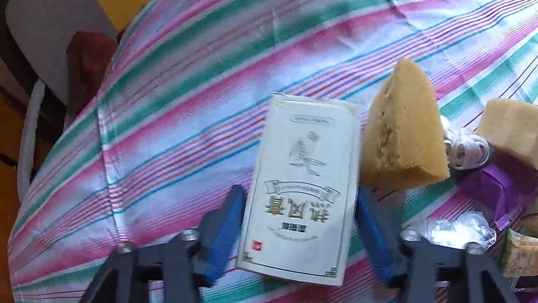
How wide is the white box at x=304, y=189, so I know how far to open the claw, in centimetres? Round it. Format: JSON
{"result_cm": 5}

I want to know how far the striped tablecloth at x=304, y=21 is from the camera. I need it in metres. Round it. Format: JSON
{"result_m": 0.20}

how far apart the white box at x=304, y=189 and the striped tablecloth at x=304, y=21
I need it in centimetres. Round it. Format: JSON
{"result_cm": 15}

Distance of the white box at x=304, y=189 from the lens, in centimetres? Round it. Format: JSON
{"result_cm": 11}

